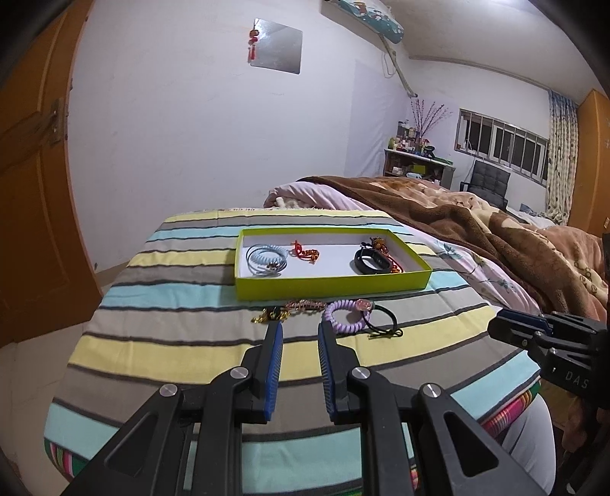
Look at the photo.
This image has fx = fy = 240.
what's the real distance the green tray at pixel (x=331, y=284) to the striped cloth at pixel (x=171, y=343)
~20.0 centimeters

the depth at pixel (x=474, y=161)?
~190.1 centimeters

Compare the depth of pixel (x=144, y=396) and the striped cloth at pixel (x=171, y=343). Which is farther?
the striped cloth at pixel (x=171, y=343)

What is the depth value of the green tray at pixel (x=331, y=284)?
~28.9 centimeters

When you look at this picture and think about how far things are from the camera, which would you say is nearer, pixel (x=459, y=300) or pixel (x=151, y=197)?
pixel (x=459, y=300)

How far is pixel (x=273, y=299) from where the picture was taken?
~28.6 centimeters

